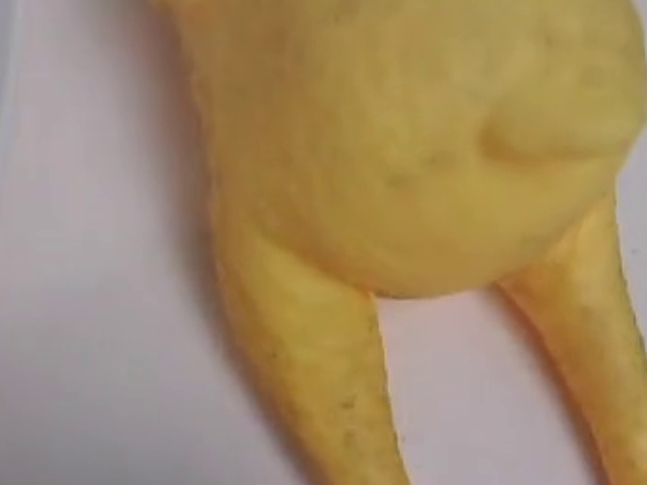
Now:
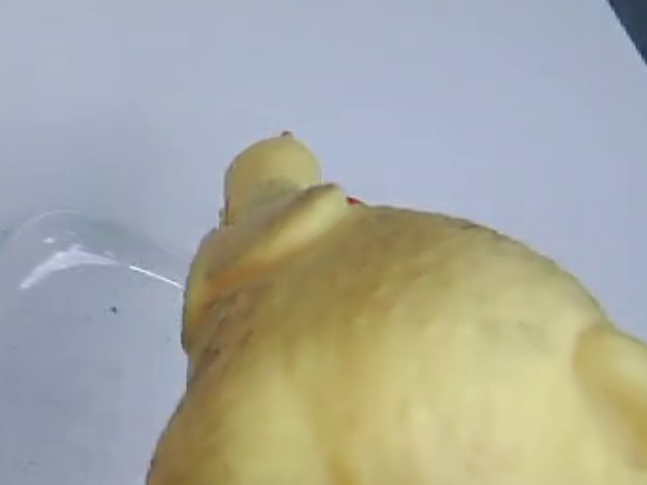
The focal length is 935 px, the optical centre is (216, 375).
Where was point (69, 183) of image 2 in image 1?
out of view
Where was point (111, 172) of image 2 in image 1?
out of view
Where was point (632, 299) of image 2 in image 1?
out of view
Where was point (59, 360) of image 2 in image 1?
out of view
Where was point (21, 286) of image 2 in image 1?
out of view
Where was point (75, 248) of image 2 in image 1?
out of view
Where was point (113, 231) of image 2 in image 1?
out of view
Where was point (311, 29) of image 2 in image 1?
out of view
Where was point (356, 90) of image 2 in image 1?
out of view
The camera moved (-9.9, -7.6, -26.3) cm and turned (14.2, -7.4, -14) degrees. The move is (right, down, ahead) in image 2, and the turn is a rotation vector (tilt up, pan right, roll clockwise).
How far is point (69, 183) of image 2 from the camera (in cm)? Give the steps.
Same point in image 1: out of view, so can't triangulate
Depth ≈ 51.9 cm
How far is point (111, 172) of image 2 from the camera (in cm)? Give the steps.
Same point in image 1: out of view, so can't triangulate
Depth ≈ 52.6 cm
